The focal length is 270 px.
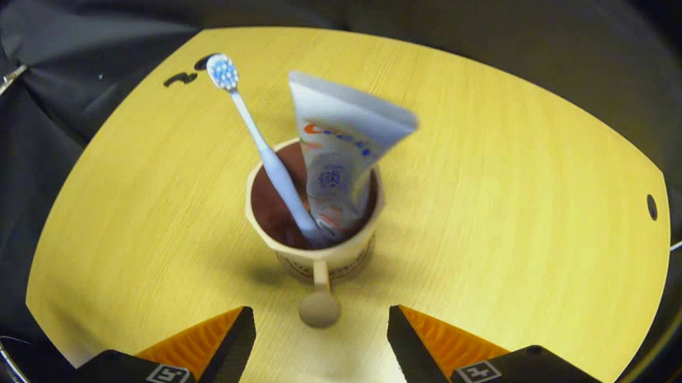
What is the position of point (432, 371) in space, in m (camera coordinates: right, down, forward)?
(0.037, 0.077, 0.075)

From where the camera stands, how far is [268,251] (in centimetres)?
22.7

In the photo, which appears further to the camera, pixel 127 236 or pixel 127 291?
pixel 127 236

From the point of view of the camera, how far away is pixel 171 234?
9.24 inches

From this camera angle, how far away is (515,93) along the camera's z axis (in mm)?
309

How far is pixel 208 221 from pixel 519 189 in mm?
332

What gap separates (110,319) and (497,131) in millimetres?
540

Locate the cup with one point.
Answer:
(316, 257)

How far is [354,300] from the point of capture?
0.207 m

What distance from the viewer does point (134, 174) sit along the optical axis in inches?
10.64

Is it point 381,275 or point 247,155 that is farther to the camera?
point 247,155

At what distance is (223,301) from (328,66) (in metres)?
0.350

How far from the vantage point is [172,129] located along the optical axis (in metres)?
0.298

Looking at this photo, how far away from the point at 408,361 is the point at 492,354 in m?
0.041

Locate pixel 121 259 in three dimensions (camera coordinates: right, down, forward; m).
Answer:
(-0.256, 0.090, 0.223)

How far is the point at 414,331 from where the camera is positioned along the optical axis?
110mm

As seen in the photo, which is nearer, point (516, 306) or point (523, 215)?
point (516, 306)

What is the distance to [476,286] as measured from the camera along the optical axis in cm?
20.6
